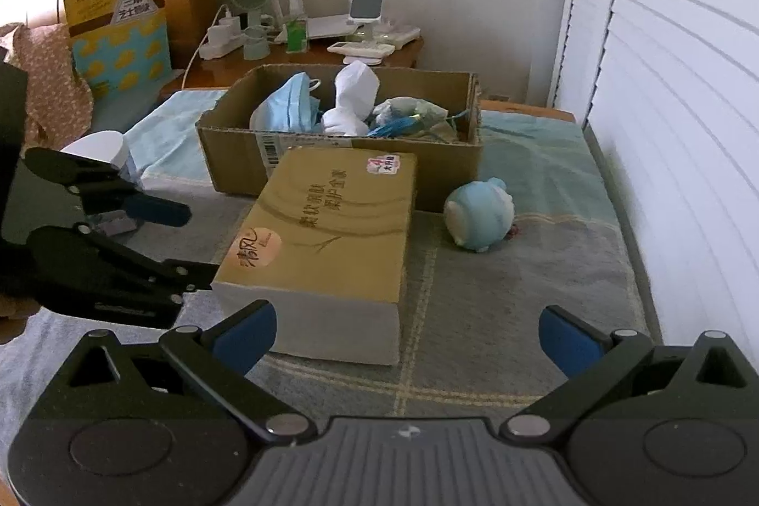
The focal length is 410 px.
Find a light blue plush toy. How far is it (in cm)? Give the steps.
Location: (479, 210)
Opposite edges: (449, 231), (512, 199)
Size in pixels = √((512 - 449)² + (231 - 199)²) = 71 px
Actual size ≈ 4.9 cm
Depth = focal length · actual size / size in pixels = 410 · 4.9 / 71 = 28.3 cm
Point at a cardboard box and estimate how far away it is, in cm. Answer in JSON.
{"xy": [320, 245], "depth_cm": 20.6}
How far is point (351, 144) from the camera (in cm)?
28.6
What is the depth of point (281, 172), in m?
0.258
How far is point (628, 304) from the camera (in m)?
0.245
